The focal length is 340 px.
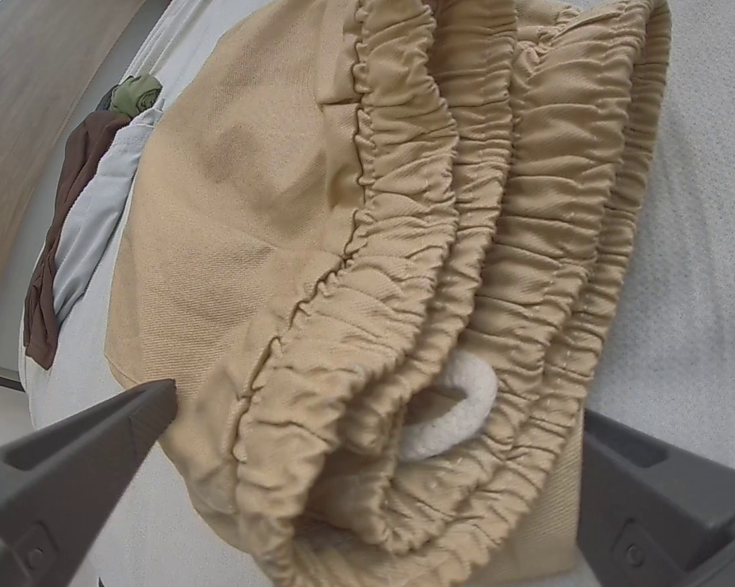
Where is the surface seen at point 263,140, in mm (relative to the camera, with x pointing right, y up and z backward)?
(-40, 59, -120)

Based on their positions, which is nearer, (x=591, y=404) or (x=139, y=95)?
(x=591, y=404)

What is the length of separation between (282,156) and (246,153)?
2.4 cm

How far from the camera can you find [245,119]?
13.0cm

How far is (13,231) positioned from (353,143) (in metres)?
0.99

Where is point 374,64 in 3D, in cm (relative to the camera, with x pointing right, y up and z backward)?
(0.3, 5.4, -7.1)

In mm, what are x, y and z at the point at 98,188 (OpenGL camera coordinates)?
(-325, 113, -330)

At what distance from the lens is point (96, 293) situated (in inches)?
12.10

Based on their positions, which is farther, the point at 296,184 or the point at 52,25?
the point at 52,25

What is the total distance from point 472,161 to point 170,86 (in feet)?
1.58

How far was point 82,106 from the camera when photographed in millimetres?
679

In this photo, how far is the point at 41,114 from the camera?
590 millimetres

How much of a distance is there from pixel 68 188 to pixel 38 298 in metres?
0.18

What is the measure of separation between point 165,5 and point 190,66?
0.99 m

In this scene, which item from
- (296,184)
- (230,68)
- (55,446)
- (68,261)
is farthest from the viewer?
(68,261)

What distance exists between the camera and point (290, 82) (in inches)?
4.86

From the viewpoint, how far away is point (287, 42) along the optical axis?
129 millimetres

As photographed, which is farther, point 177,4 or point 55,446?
point 177,4

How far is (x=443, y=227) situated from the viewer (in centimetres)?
7.1

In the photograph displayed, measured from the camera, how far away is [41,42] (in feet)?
1.76

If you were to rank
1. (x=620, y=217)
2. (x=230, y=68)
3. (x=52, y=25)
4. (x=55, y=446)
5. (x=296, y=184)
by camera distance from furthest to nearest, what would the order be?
(x=52, y=25) > (x=230, y=68) > (x=296, y=184) > (x=620, y=217) > (x=55, y=446)

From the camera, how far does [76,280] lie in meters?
0.34
